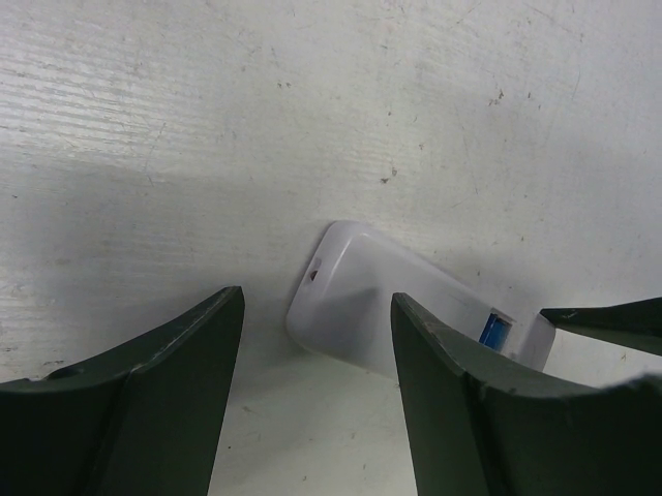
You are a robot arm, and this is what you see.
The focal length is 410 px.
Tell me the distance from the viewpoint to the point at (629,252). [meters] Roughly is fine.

The depth is 0.31 meters.

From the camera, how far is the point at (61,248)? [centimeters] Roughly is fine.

The depth is 12 centimeters.

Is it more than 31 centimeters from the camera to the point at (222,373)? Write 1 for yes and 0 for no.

0

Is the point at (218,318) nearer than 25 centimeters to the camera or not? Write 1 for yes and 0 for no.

1

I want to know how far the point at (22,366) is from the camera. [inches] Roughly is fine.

Its depth is about 5 inches.

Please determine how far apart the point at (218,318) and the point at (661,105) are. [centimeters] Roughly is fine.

About 35 centimeters.

